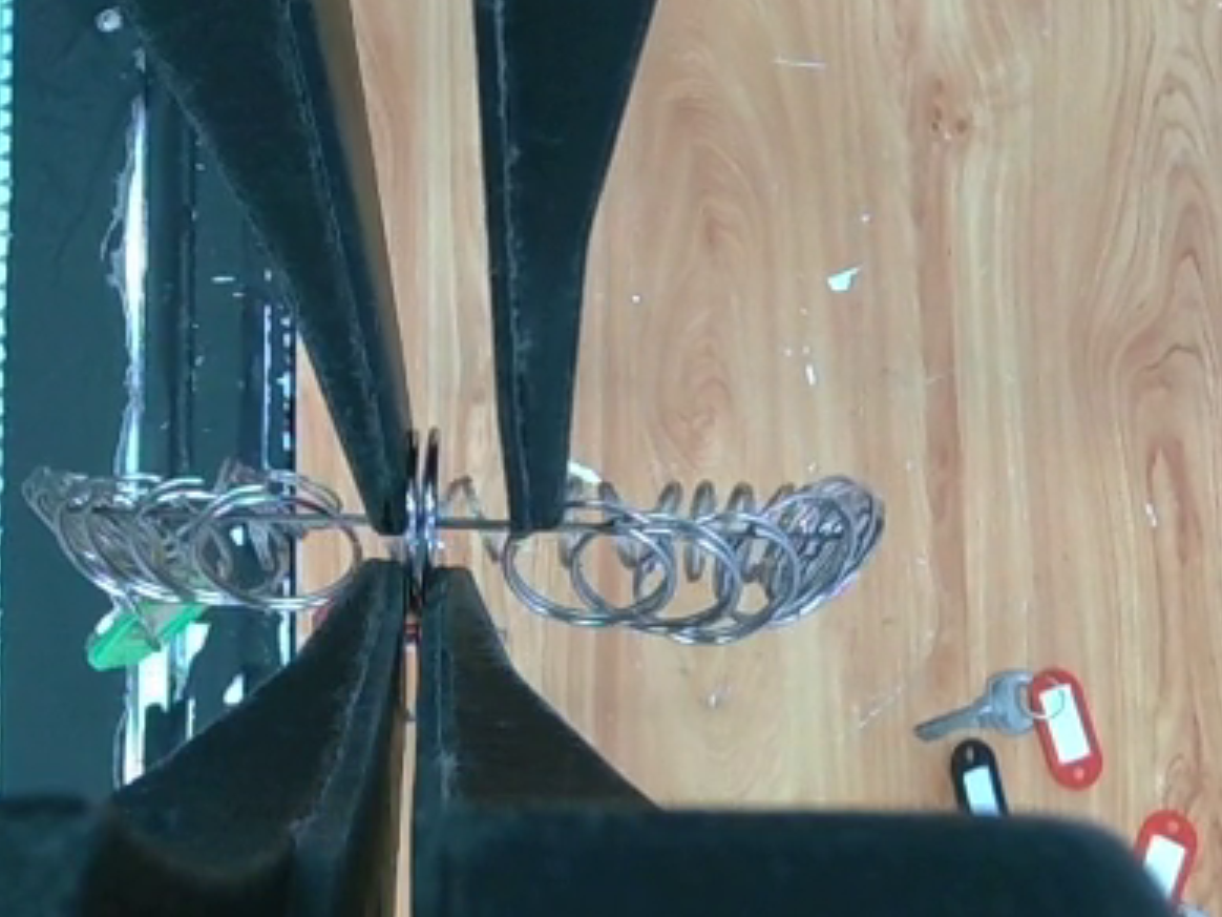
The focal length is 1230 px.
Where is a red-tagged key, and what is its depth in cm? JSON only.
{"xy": [1056, 697], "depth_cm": 49.5}
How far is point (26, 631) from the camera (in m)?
0.489
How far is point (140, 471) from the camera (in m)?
0.496
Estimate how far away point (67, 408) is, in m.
0.497
